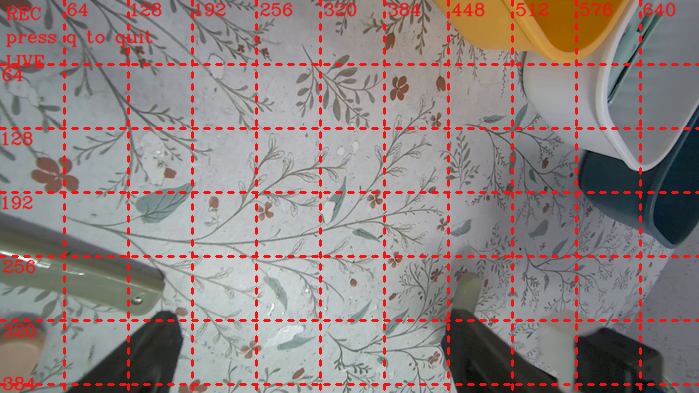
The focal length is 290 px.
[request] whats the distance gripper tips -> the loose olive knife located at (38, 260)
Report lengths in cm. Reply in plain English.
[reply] The distance separating the loose olive knife located at (38, 260) from the fingertips is 14.4 centimeters.
